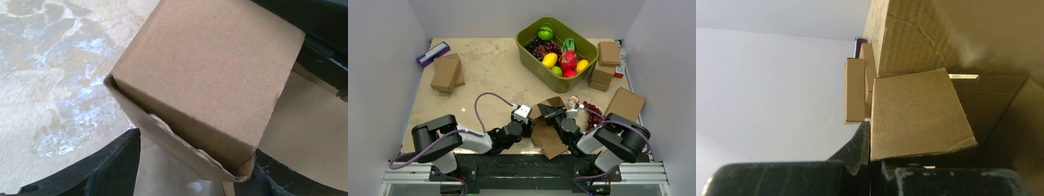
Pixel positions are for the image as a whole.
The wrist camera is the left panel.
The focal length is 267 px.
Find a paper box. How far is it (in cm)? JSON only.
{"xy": [209, 78], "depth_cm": 9.2}
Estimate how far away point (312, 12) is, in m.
0.093
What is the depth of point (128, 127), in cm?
19.0
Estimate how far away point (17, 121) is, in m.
0.179
